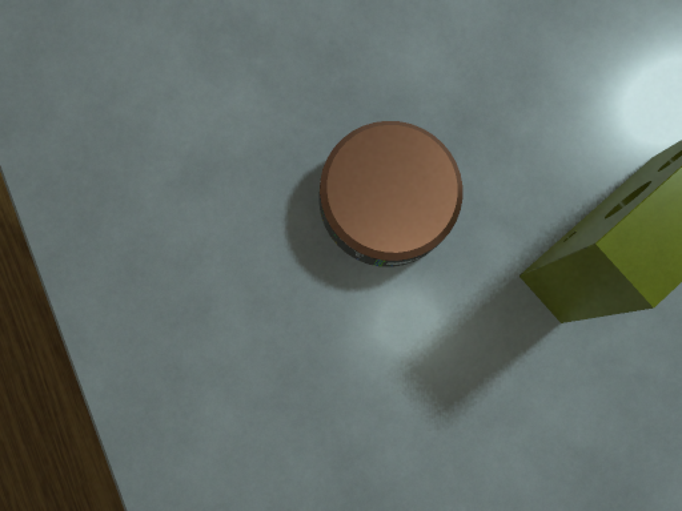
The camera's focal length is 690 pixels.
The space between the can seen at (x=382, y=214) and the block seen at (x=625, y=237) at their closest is 53 millimeters.
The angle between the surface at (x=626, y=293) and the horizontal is 90°.
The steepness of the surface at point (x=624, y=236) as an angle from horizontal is 0°.
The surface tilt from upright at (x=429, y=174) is 90°.
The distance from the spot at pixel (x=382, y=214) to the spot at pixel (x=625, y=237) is 136 millimeters.
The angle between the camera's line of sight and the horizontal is 81°.
